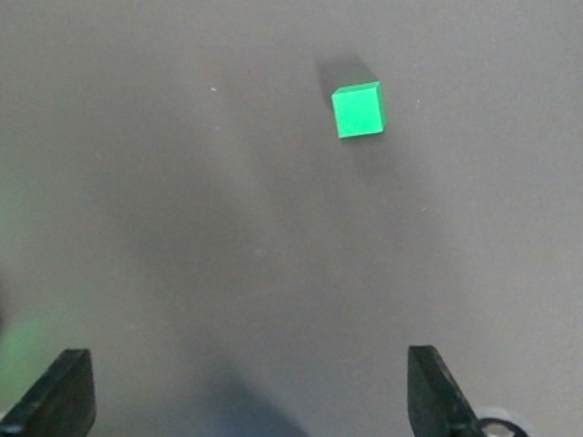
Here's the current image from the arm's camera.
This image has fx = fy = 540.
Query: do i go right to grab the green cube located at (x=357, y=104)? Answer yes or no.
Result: Yes.
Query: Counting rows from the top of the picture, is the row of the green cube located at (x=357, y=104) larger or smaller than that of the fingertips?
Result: Smaller.
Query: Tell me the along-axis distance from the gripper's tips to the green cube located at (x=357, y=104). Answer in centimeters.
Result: 27.1 cm.
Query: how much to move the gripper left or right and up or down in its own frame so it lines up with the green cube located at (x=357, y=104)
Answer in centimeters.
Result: Right by 6.6 cm, then up by 9.8 cm.
